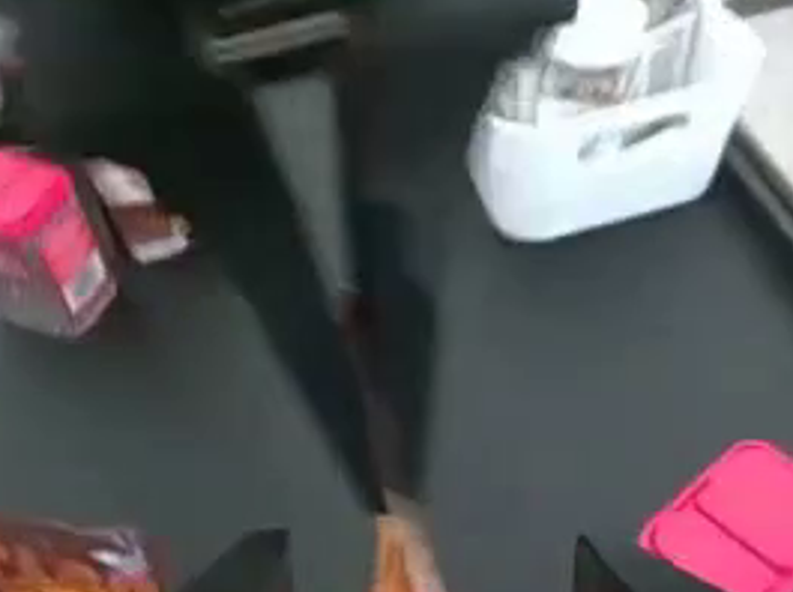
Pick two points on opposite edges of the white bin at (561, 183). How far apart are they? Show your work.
Real size: about 15.0 cm
Opposite edges: (493, 216), (761, 53)
Size in pixels = sqrt((761 - 493)^2 + (216 - 53)^2) = 314 px
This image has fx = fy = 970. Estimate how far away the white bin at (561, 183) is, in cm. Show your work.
Distance from the camera = focal length * real size / size in pixels = 970 * 15.0 / 314 = 46.3 cm
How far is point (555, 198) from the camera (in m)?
0.498
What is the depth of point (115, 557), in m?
0.309
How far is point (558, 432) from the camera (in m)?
0.452
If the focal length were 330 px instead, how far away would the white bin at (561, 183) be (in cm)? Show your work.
Distance from the camera = focal length * real size / size in pixels = 330 * 15.0 / 314 = 15.8 cm
